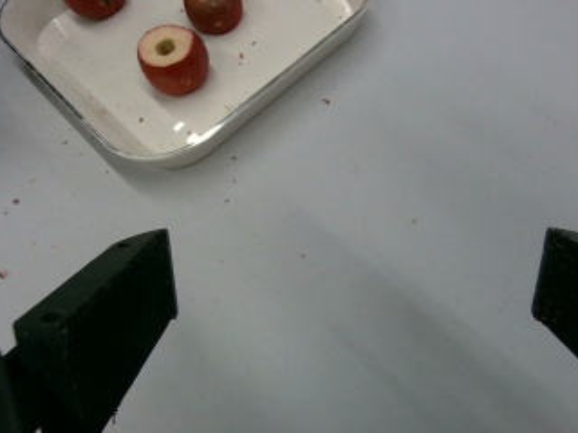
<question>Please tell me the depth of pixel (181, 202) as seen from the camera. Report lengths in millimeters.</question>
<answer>170 millimeters</answer>
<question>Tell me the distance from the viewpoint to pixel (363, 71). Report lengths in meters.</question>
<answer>0.19 meters</answer>
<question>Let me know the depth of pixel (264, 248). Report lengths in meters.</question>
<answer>0.16 meters</answer>
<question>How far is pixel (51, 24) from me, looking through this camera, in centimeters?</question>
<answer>23 centimeters</answer>
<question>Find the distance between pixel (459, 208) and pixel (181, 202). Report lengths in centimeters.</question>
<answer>12 centimeters</answer>
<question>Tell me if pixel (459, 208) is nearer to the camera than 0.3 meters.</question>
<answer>Yep</answer>
